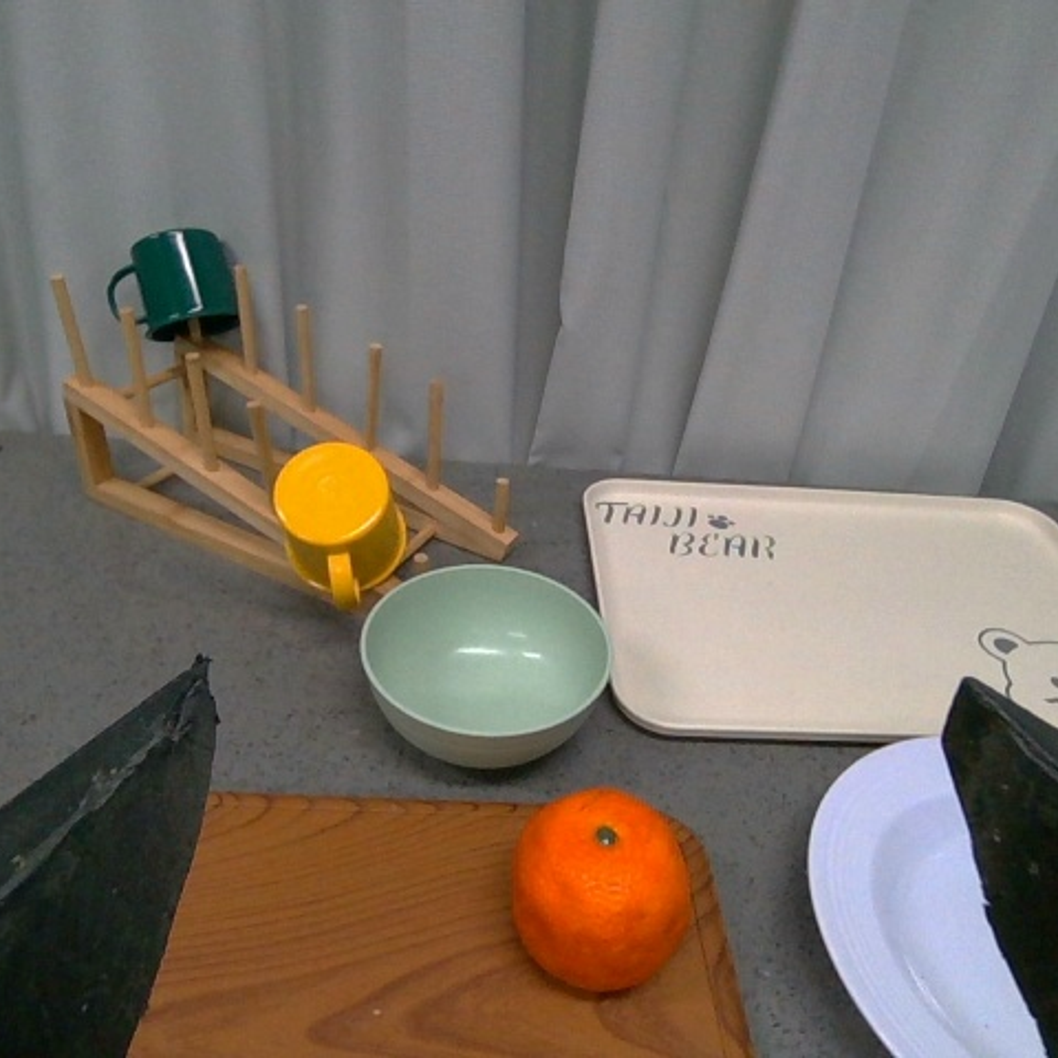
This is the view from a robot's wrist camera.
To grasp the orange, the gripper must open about 0.07 metres.
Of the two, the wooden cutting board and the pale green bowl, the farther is the pale green bowl.
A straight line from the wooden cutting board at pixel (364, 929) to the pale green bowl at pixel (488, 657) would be 0.19 metres long.
